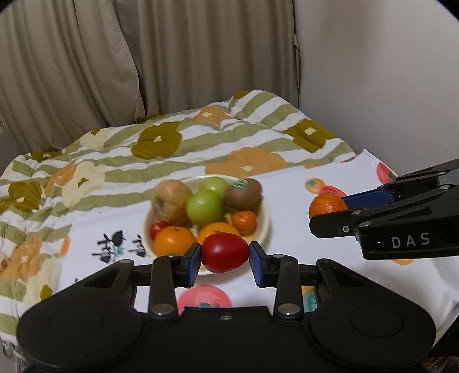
> Given a 0.039 meters finger opening, is the kiwi too wide? (Y/N)
Y
> Is the green apple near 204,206 wider than 0.09 meters across? (Y/N)
N
> Seen from the camera, does the red cherry tomato near 223,251 appear closer or farther than the bowl near 260,235?
closer
